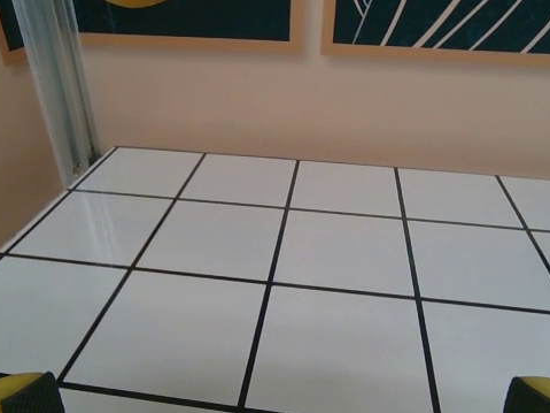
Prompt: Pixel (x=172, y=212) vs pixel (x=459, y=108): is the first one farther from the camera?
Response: No.

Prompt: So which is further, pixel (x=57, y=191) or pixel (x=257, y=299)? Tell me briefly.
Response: Between pixel (x=257, y=299) and pixel (x=57, y=191), the one that lies farther from the camera is pixel (x=57, y=191).

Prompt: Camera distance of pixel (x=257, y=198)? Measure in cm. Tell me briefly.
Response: The range from the camera to pixel (x=257, y=198) is 41.0 cm.

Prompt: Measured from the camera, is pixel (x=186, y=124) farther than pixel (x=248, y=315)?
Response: Yes.

